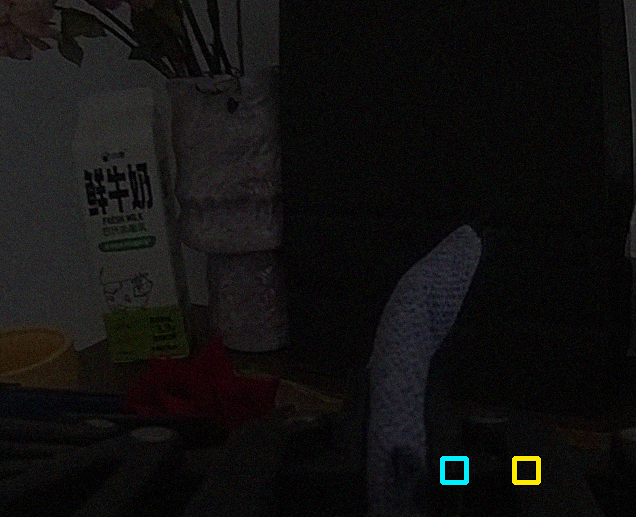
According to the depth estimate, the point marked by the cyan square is 89 millimeters from the camera.
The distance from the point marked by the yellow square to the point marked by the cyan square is 13 millimeters.
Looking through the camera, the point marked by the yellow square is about 79 millimeters away.
